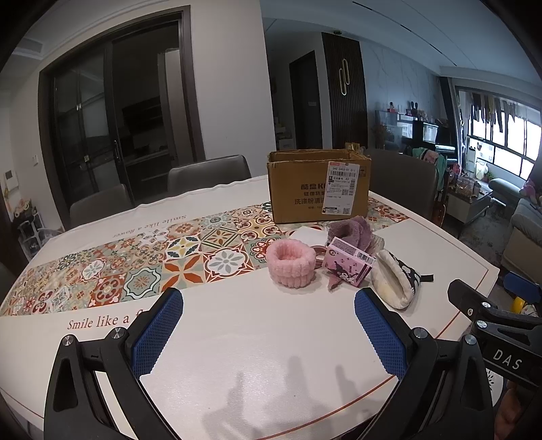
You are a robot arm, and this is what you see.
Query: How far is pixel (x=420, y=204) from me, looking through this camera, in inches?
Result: Maybe 19.9 inches.
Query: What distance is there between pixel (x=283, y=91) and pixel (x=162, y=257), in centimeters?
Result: My estimate is 400.9 centimeters.
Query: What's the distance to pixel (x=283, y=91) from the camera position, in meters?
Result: The camera is 3.332 meters from pixel (x=283, y=91).
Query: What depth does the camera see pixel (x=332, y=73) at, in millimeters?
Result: That's 2075 millimeters.
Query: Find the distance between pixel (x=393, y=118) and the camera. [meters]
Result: 2.524 meters or so.
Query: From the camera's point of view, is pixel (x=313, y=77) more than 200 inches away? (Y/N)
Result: N
